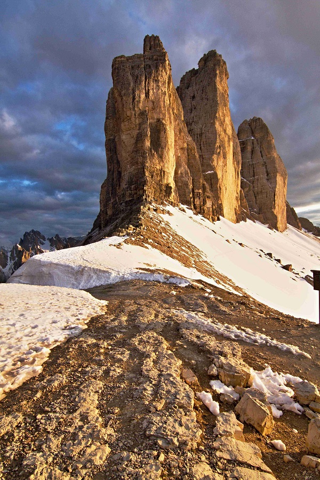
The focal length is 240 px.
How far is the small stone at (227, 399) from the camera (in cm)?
342.0
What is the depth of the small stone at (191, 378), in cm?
386.9
